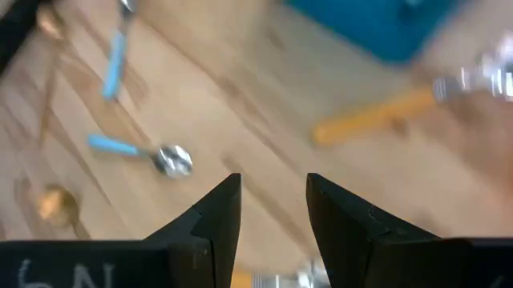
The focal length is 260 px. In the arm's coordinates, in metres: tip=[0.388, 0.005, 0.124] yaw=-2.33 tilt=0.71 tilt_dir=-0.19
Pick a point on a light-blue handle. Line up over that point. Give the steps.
Light-blue handle: at (115, 72)
Going straight down, the gripper lands at: (329, 193)
Offset right in the picture: about -0.253 m
Offset up in the picture: about 0.152 m
Picture right, in the arm's axes = (cos(yaw), sin(yaw)) = (cos(-2.33), sin(-2.33)) = (-0.688, -0.725)
Picture up, in the arm's axes = (-sin(yaw), cos(yaw)) = (0.725, -0.688)
Move = offset right * picture right + offset up * picture up = -0.253 * (-0.688, -0.725) + 0.152 * (0.725, -0.688) = (0.284, 0.079) m
Target = tip + move = (0.388, 0.005) + (0.284, 0.079) = (0.672, 0.084) m
Distance to move = sqrt(0.284^2 + 0.079^2) = 0.295 m
Already lined up (within 0.02 m)? 0.295 >= 0.02, so no
